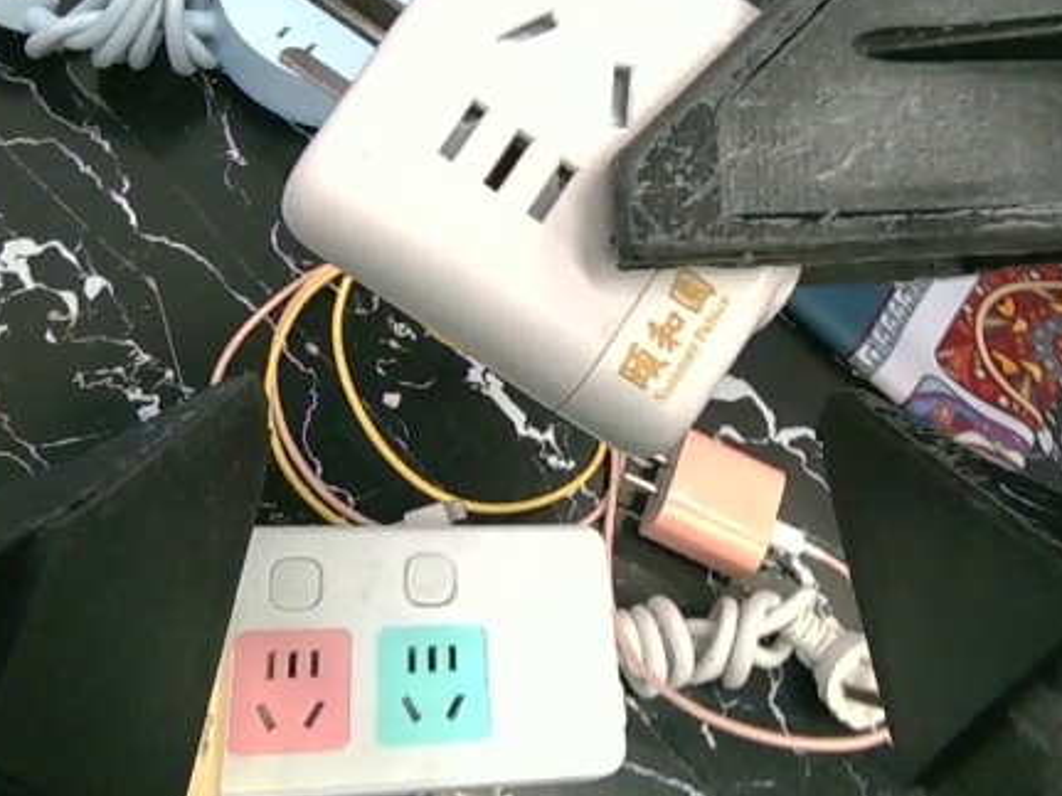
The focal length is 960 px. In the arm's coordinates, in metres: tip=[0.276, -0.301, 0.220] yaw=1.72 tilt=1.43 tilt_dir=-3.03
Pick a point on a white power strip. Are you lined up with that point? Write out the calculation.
White power strip: pixel (407, 659)
Going straight down, the gripper lands at: (550, 417)
Offset right in the image ~ 0.002 m
Offset up in the image ~ -0.002 m
Image right, in the arm's axes = (cos(yaw), sin(yaw)) = (cos(1.72), sin(1.72)) = (-0.149, 0.989)
Image up, in the arm's axes = (-sin(yaw), cos(yaw)) = (-0.989, -0.149)
Move = offset right * image right + offset up * image up = 0.002 * (-0.149, 0.989) + (-0.002) * (-0.989, -0.149) = (0.002, 0.002) m
New position = tip + move = (0.276, -0.301) + (0.002, 0.002) = (0.278, -0.299) m
Distance to move = sqrt(0.002**2 + 0.002**2) = 0.003 m
Lined up (within 0.02 m)? 0.003 < 0.02, so yes
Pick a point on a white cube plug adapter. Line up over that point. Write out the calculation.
White cube plug adapter: pixel (452, 183)
Going straight down, the gripper lands at: (550, 417)
Offset right in the image ~ -0.024 m
Offset up in the image ~ 0.007 m
Image right, in the arm's axes = (cos(yaw), sin(yaw)) = (cos(1.72), sin(1.72)) = (-0.149, 0.989)
Image up, in the arm's axes = (-sin(yaw), cos(yaw)) = (-0.989, -0.149)
Move = offset right * image right + offset up * image up = -0.024 * (-0.149, 0.989) + 0.007 * (-0.989, -0.149) = (-0.003, -0.025) m
New position = tip + move = (0.276, -0.301) + (-0.003, -0.025) = (0.273, -0.326) m
Distance to move = sqrt((-0.003)**2 + (-0.025)**2) = 0.025 m
Already lined up (within 0.02 m)? 0.025 >= 0.02, so no
